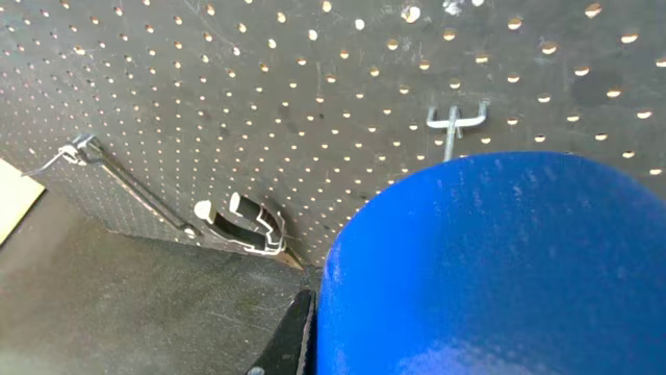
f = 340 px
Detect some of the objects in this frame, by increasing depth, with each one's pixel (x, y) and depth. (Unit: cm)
metal pegboard hook: [454, 124]; 18.3 cm
metal tool holder clip: [271, 241]; 33.5 cm

